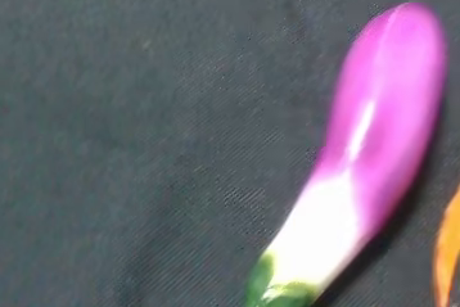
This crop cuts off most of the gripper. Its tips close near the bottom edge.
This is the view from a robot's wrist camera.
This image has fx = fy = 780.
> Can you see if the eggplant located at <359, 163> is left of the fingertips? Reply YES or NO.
NO
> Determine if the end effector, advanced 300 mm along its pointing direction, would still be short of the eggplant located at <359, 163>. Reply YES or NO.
NO
